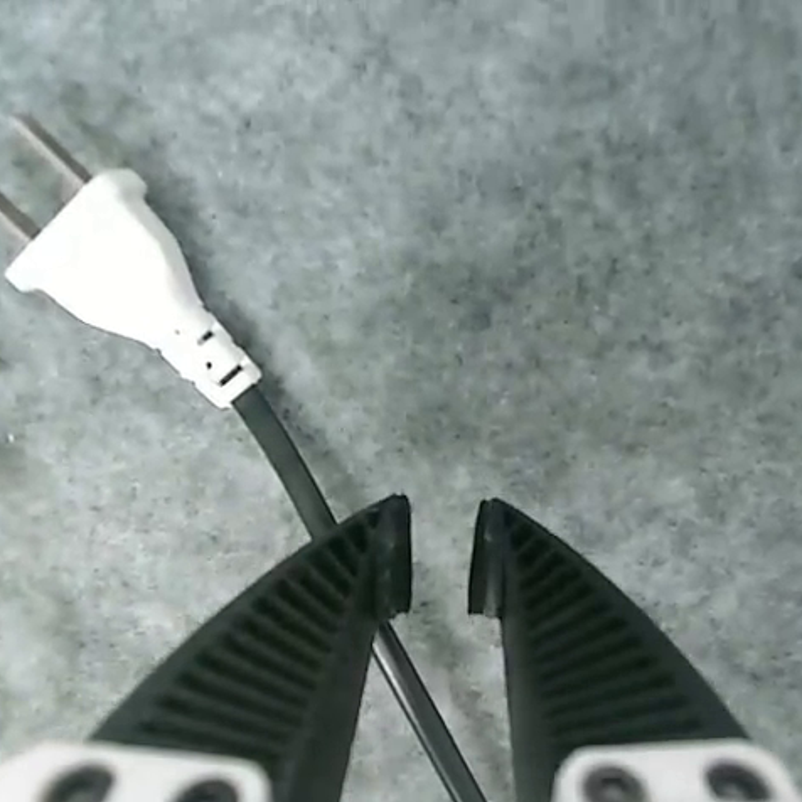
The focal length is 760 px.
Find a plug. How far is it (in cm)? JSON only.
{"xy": [106, 258], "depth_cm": 12.0}
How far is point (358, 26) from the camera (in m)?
0.122
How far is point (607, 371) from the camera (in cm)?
13.1
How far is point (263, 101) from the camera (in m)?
0.125
